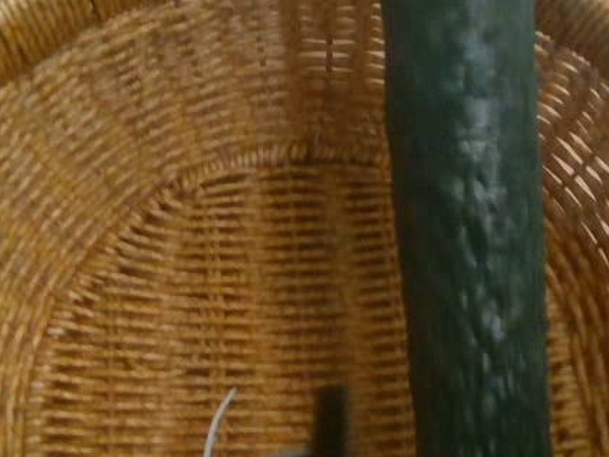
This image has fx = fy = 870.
Say how far the wicker basket at (81, 245) is from the spot at pixel (181, 227). Give it in cm. Format: JSON -> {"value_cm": 3.3}
How far does the camera sit from the spot at pixel (392, 289)? Give it in cm. Format: JSON -> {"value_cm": 27.9}
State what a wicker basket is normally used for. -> It is used for holding, storing or carrying things.
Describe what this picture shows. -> A close view into a brown woven wicker basket, with a long, dark green, bumpy object that looks like a cucumber on the right side and a thin white curved strip near the bottom.
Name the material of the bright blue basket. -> The basket is brown, not blue; it's woven wicker.
The wicker basket at (81, 245): more than 19 cm from the lens or not? Format: JSON -> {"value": true}
is the spot at pixel (309, 364) closer than 10 cm to the camera
Format: JSON -> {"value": false}
